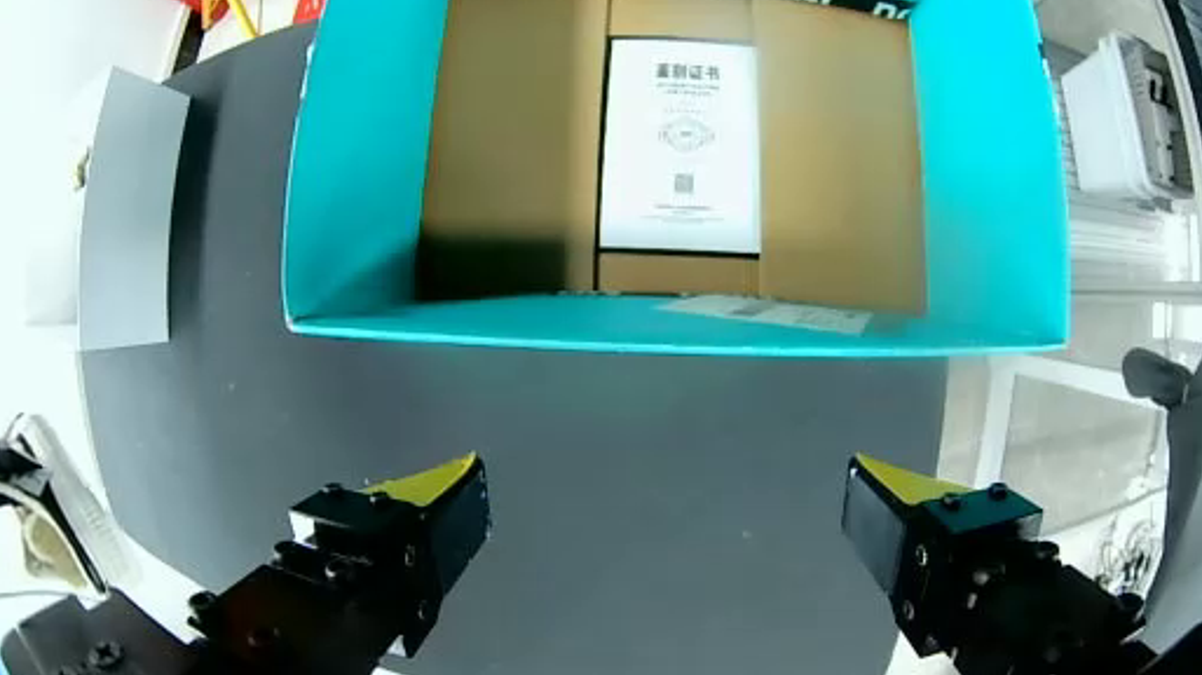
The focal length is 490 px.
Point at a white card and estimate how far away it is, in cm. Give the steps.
Position in the image: (678, 146)
Endpoints: (603, 144), (757, 149)
Apparent size = √((757 − 603)² + (149 − 144)²) = 154 px
Physical size ≈ 11.2 cm
Depth = focal length × physical size ÷ apparent size = 490 × 11.2 ÷ 154 = 35.6 cm
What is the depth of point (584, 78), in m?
0.343
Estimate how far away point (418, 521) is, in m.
0.076
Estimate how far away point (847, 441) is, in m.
0.352
